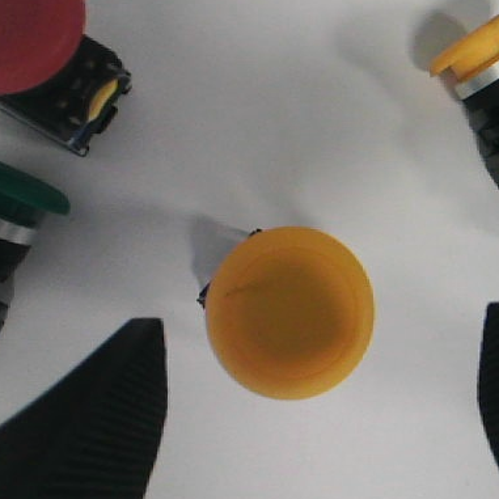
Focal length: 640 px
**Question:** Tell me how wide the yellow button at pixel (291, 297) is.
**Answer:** 3.8 cm

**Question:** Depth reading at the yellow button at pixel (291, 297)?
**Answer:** 14.6 cm

